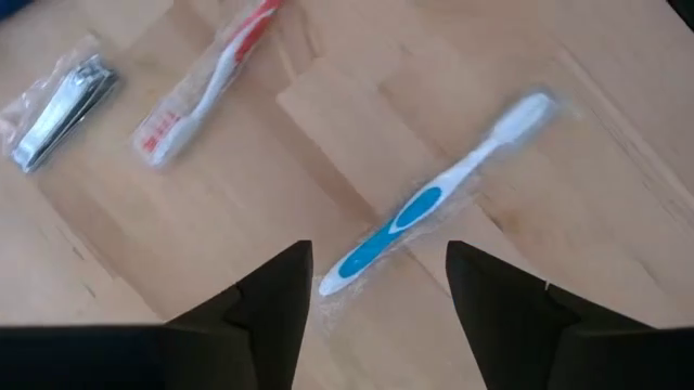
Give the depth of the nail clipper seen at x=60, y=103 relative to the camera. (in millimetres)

Depth: 193 millimetres.

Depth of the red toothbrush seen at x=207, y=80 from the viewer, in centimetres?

19.9 centimetres, roughly.

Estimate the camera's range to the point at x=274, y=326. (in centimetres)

Depth: 7.1 centimetres.

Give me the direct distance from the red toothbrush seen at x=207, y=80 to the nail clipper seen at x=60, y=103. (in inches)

That's roughly 3.2 inches.

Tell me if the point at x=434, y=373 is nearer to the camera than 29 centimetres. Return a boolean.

true

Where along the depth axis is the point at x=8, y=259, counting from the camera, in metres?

I'd estimate 0.208 metres.

